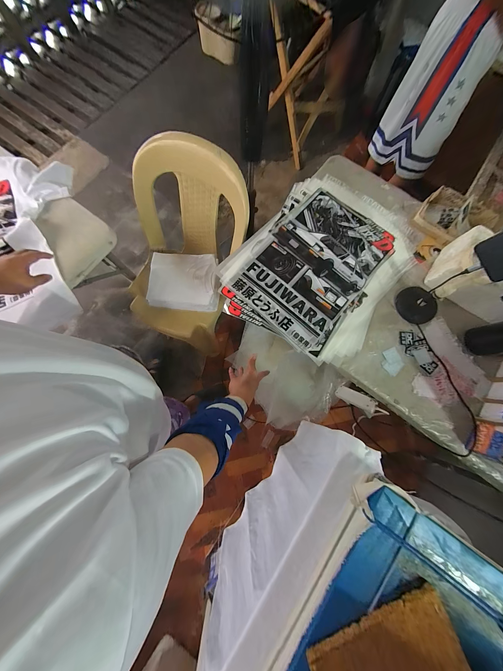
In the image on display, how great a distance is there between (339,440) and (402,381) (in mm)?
261

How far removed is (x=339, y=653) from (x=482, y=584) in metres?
0.20

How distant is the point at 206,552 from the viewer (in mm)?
1165

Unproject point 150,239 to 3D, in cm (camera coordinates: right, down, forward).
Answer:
(-44.3, -42.8, 97.4)

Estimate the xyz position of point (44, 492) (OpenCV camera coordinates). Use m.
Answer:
(-0.141, 0.106, 0.152)

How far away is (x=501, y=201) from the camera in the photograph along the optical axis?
808 millimetres

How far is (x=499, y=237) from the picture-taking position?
0.39m

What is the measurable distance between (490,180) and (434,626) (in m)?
1.20

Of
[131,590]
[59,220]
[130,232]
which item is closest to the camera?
[131,590]

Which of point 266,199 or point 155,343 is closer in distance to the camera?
point 155,343

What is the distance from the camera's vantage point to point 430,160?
1028 millimetres

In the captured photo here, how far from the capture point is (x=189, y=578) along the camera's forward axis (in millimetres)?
1208

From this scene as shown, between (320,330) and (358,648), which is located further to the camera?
(320,330)

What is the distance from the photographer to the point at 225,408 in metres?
0.48

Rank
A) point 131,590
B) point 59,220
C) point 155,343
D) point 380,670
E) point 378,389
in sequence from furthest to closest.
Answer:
point 155,343 → point 59,220 → point 378,389 → point 380,670 → point 131,590

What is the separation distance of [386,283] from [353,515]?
59.3 cm

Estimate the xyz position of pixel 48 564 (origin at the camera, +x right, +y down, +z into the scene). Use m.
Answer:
(-0.121, 0.136, 0.133)

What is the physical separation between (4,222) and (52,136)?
1998 mm

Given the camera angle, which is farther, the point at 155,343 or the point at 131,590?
the point at 155,343

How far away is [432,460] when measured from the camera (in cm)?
122.1

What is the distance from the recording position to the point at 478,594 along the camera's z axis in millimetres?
289

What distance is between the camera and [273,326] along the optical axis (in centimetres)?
60.7
